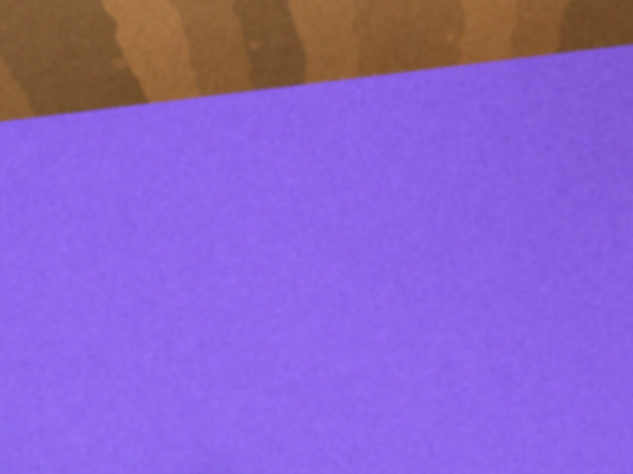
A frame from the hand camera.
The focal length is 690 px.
Taking depth into account, point x=552, y=258 and point x=215, y=310 are 10.2 cm apart.
The depth at point x=204, y=316 is 20.8 cm.
Weighing point x=215, y=310 against point x=159, y=192 for camera distance, the nearer is point x=215, y=310.
In the real scene, point x=308, y=424 and point x=30, y=397 are separated by 7.6 cm, point to point.
From the camera's viewpoint, the closer of point x=30, y=397 and point x=179, y=157 is point x=30, y=397.
The distance between the lens and point x=308, y=424 is 18.2 cm.
